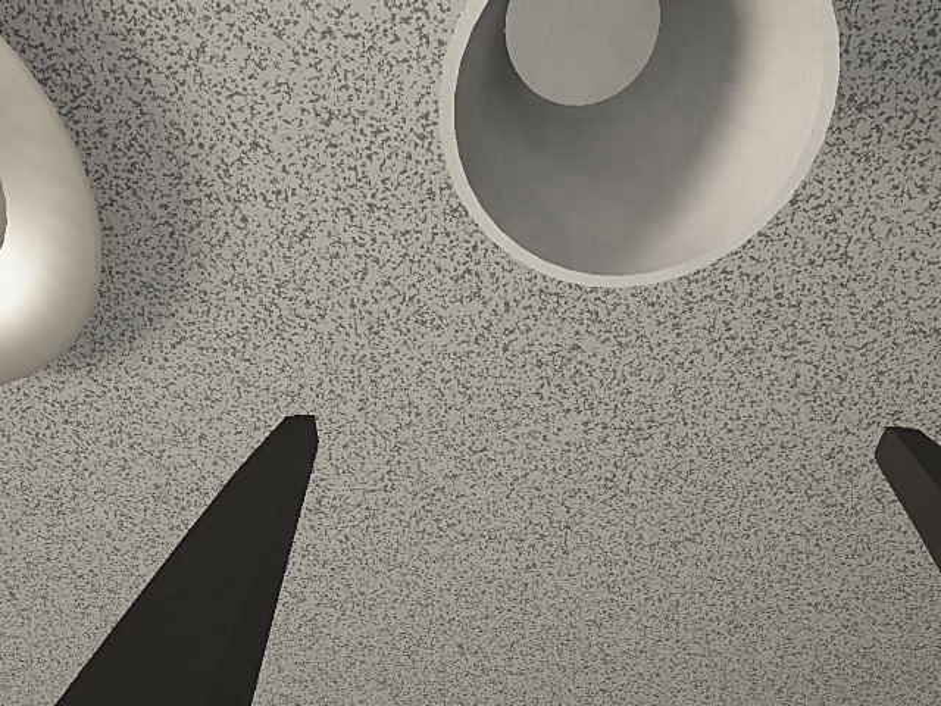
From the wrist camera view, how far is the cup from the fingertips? approximately 0.118m
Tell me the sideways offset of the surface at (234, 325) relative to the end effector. left 0.124m
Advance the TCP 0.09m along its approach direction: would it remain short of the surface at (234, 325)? yes
